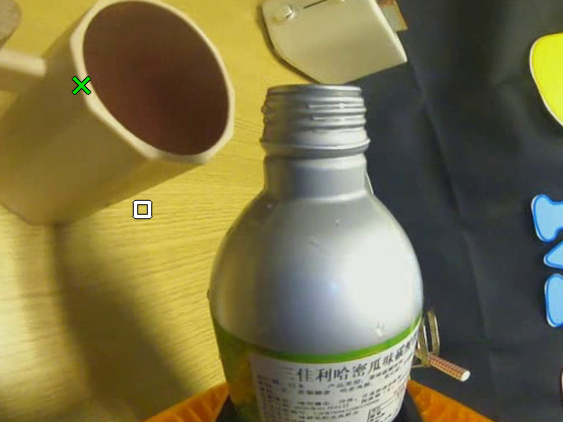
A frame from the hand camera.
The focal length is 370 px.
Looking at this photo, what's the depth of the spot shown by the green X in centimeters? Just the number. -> 11.3
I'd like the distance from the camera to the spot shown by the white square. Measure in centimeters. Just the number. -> 25.5
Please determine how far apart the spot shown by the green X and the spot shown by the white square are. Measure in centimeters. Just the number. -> 15.4
